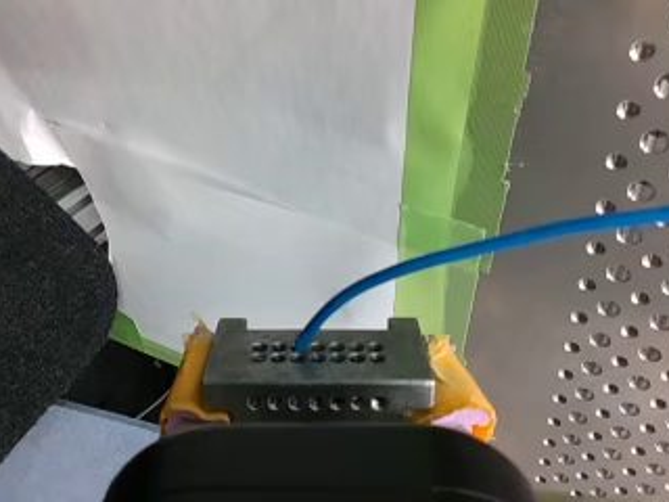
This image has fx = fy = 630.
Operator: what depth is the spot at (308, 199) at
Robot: About 31.8 centimetres.
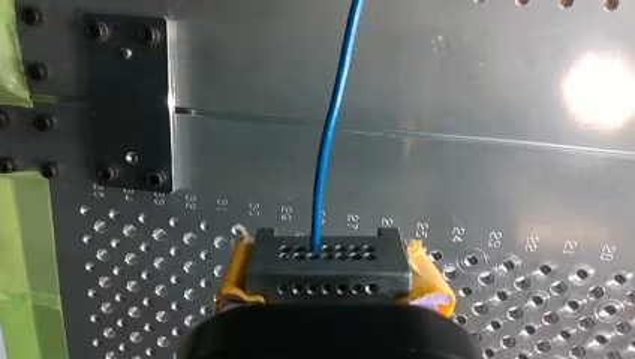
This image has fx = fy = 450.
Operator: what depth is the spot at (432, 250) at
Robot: About 26.1 centimetres.
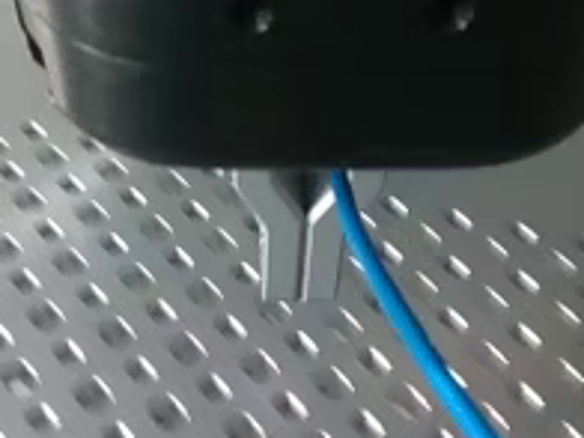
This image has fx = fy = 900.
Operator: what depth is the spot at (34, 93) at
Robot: About 30.7 centimetres.
